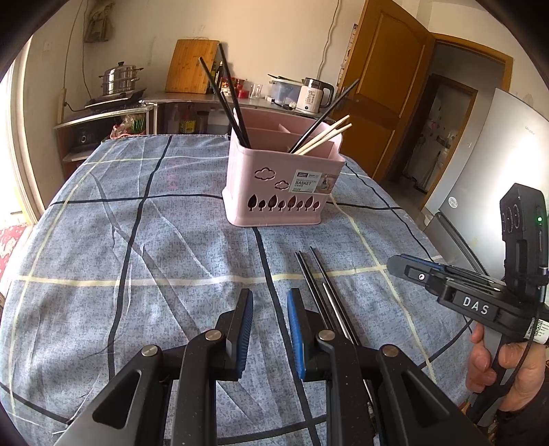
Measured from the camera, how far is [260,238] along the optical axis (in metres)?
0.274

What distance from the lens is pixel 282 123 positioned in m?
0.286

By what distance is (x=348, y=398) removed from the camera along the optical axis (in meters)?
0.047

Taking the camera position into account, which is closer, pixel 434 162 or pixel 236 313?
pixel 236 313

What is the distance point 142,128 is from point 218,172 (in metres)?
1.036

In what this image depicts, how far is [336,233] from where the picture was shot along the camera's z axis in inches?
12.52

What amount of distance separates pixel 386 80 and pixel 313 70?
1.946ft

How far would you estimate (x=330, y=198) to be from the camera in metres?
0.396

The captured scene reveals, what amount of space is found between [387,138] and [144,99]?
6.082 ft

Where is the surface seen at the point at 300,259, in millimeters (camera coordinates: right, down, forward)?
(36, 24, 265)

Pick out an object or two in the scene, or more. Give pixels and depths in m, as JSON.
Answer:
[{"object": "loose black chopsticks", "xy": [316, 292], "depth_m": 0.232}, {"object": "blue plaid cloth", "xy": [102, 240], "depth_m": 0.206}]

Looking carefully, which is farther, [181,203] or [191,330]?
[181,203]

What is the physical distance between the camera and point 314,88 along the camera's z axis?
1.024 m

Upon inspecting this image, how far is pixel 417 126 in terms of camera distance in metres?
2.302

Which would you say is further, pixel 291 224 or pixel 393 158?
pixel 393 158

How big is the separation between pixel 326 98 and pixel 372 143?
64.1 cm

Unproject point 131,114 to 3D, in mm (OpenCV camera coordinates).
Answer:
(-828, -746, 873)

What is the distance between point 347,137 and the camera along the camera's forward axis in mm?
1414
